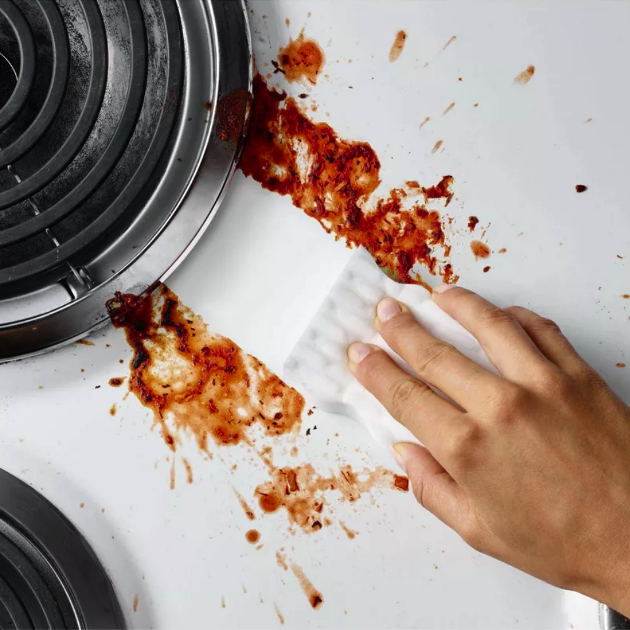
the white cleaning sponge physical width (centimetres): 6.5
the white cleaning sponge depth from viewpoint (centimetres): 35.7
